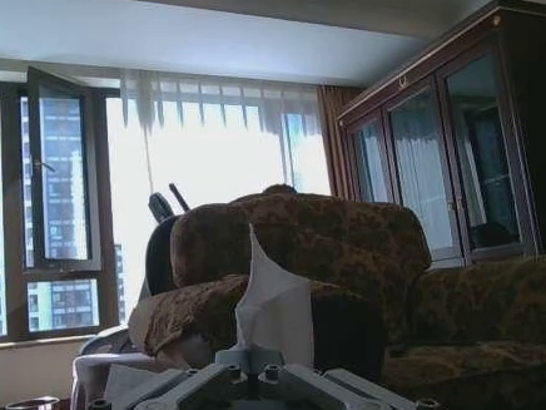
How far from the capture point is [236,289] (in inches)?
34.95

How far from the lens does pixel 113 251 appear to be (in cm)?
338.7

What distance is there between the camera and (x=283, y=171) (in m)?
3.924

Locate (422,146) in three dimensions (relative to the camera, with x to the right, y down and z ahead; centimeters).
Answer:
(96.0, -37.6, 332.3)

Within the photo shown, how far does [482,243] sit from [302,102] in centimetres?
189.7

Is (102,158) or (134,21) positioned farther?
(102,158)

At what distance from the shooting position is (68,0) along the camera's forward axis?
2616 millimetres

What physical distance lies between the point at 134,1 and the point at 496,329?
2.390 meters

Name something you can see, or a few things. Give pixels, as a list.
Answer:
- paper (276,302)

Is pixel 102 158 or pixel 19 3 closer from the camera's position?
pixel 19 3

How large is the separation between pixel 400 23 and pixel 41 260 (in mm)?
2868

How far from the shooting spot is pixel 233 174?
12.251 ft

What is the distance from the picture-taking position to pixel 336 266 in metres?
1.552

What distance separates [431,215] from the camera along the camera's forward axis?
3268 mm

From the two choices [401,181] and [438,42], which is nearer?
[438,42]

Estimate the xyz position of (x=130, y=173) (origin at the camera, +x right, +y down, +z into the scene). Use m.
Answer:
(-1.011, -0.225, 3.436)

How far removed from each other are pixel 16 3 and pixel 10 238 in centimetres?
145.5

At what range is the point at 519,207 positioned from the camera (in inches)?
103.94
